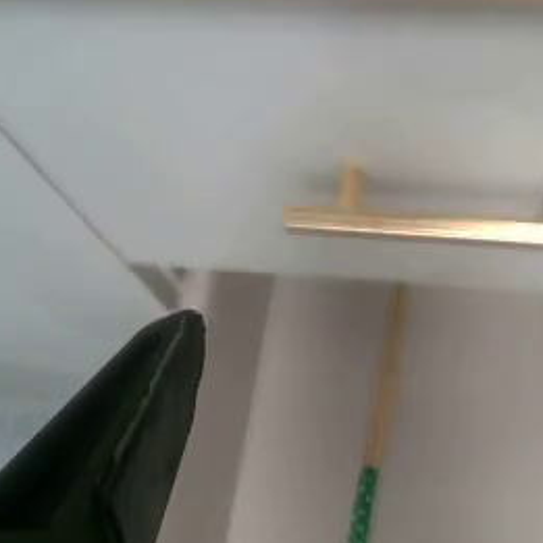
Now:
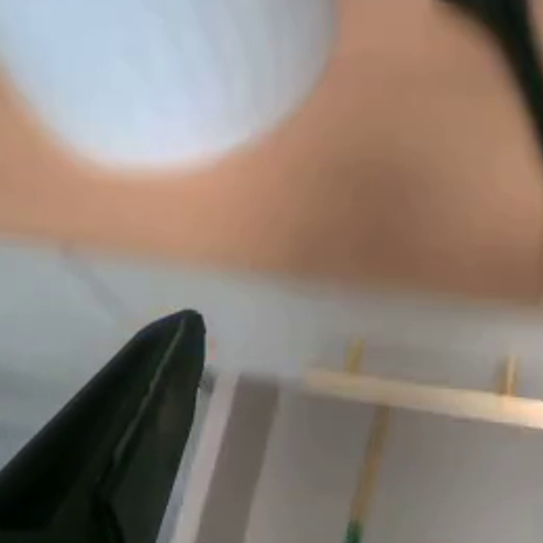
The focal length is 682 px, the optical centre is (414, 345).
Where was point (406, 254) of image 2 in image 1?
out of view
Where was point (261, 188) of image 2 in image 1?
out of view
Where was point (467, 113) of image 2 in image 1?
out of view
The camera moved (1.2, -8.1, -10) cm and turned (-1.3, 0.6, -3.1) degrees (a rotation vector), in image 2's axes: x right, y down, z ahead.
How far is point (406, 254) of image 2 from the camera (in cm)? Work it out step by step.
Same point in image 1: out of view, so can't triangulate
Estimated depth ≈ 28.3 cm
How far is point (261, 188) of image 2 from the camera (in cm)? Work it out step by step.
Same point in image 1: out of view, so can't triangulate
Estimated depth ≈ 29.5 cm
